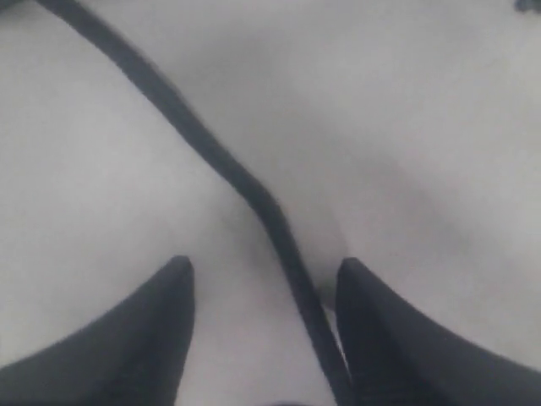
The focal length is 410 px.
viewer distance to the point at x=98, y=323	7.9 cm
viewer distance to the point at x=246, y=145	11.8 cm
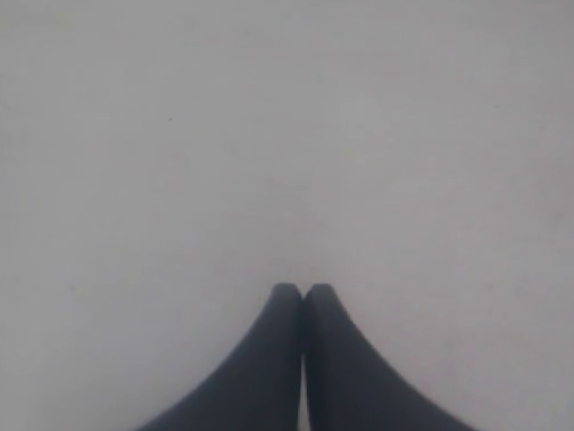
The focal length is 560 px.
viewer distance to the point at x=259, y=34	32.9 cm
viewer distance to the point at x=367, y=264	27.8 cm
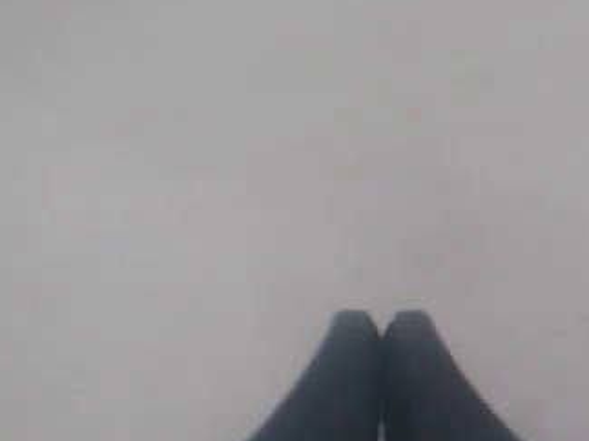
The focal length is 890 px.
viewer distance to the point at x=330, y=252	38.8 cm
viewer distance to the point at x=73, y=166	44.8 cm
